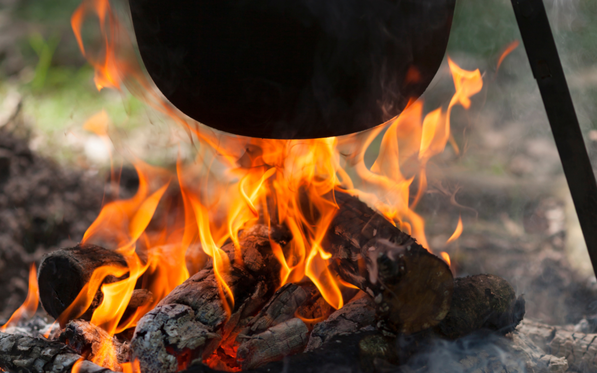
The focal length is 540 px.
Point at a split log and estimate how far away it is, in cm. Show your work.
Pixel: (389, 268)
Edges: (335, 193), (439, 321)
Size in the image = √((439 − 335)² + (321 − 193)²) = 165 px
Actual size ≈ 14.8 cm
Depth = focal length × actual size ÷ size in the image = 540 × 14.8 ÷ 165 = 48.4 cm
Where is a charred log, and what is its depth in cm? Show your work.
Pixel: (80, 270)
Edges: (38, 282), (203, 262)
Size in the image = √((203 − 38)² + (282 − 262)²) = 166 px
Actual size ≈ 18.4 cm
Depth = focal length × actual size ÷ size in the image = 540 × 18.4 ÷ 166 = 59.9 cm
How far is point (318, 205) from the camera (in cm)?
61.8
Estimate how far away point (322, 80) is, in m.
0.442
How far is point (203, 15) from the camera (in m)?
0.425
